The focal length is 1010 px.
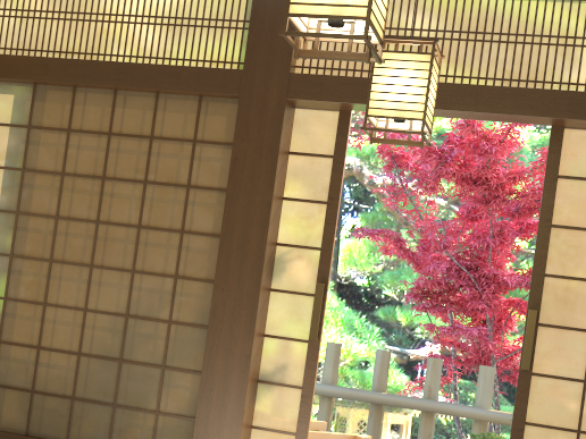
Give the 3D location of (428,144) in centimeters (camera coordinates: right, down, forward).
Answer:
(51, -28, 384)

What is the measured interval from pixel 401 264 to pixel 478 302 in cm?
347

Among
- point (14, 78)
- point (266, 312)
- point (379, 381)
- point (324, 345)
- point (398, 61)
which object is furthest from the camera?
point (324, 345)

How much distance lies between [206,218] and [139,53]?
40.2 inches

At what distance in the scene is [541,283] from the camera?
201 inches

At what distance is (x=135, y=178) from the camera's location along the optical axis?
5.60m

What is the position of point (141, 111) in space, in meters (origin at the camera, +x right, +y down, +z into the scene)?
(-0.85, -0.60, 5.64)

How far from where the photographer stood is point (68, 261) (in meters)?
5.64

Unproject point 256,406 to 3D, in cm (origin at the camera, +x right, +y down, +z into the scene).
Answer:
(-20, 101, 538)

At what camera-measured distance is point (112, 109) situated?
5675 mm

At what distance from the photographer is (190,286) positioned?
17.8ft

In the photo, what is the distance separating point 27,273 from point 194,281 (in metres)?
1.01

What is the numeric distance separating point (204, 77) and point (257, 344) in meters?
1.46

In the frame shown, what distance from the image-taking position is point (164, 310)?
5.46 meters

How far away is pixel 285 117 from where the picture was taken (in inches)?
211

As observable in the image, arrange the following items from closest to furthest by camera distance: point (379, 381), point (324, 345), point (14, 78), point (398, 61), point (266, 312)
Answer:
point (398, 61) < point (266, 312) < point (14, 78) < point (379, 381) < point (324, 345)

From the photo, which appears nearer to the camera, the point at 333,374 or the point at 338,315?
the point at 333,374

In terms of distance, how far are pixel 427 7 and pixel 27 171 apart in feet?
7.88

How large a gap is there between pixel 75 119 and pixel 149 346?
1.37m

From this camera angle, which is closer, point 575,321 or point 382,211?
point 575,321

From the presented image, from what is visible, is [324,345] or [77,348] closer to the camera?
[77,348]

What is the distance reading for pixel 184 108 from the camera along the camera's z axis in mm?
5576

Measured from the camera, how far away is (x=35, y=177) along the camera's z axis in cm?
575
